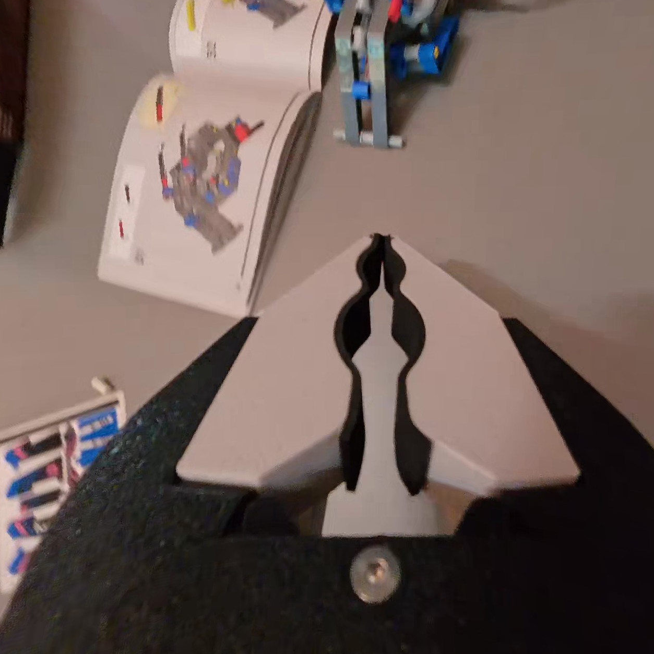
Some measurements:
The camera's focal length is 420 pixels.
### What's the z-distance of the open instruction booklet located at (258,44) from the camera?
Around 0.237 meters.

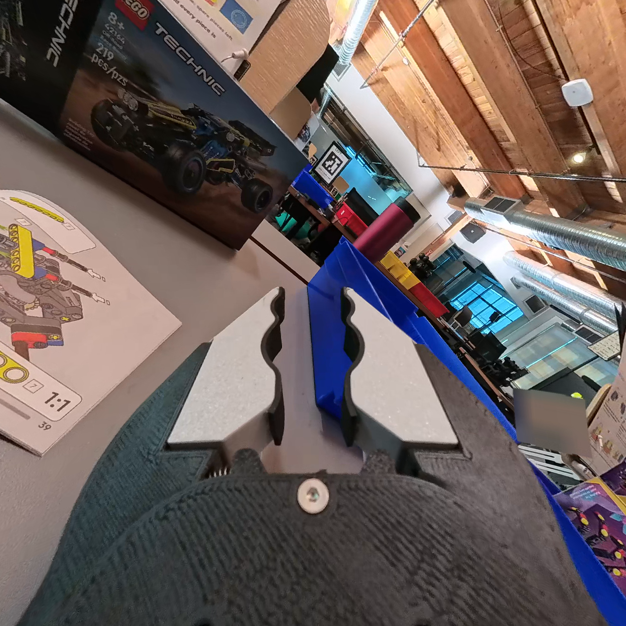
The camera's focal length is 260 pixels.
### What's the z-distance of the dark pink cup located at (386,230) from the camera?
Around 0.487 meters.

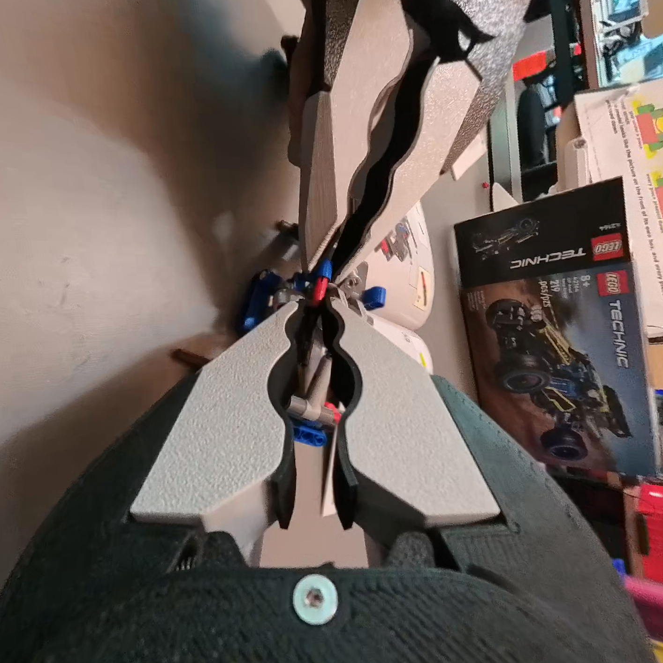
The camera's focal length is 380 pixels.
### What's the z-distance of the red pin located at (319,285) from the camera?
Around 0.154 meters.

